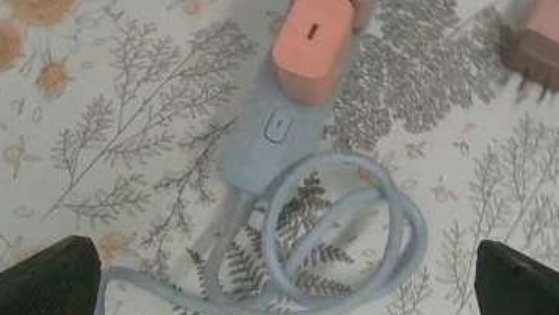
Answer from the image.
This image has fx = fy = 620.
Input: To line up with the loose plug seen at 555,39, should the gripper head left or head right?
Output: right
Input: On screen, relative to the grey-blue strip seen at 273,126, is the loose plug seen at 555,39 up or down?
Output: up
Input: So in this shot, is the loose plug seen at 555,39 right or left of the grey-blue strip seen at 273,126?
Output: right
